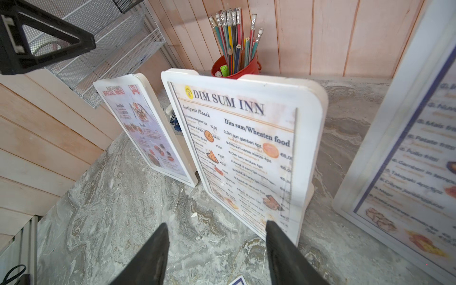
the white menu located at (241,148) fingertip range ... 0.073 m
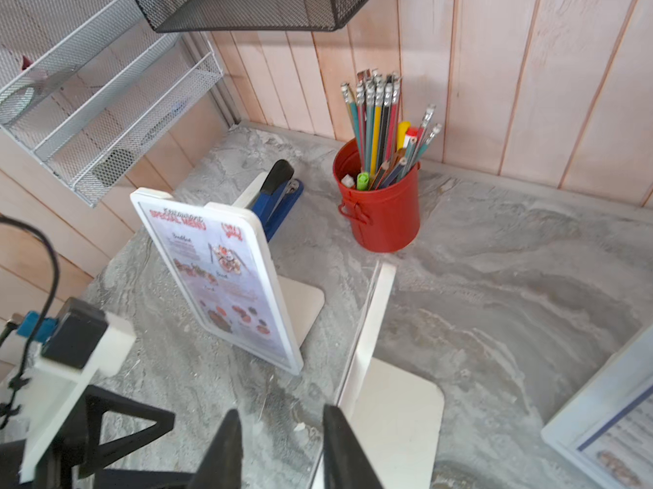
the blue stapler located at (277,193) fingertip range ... 0.441 m
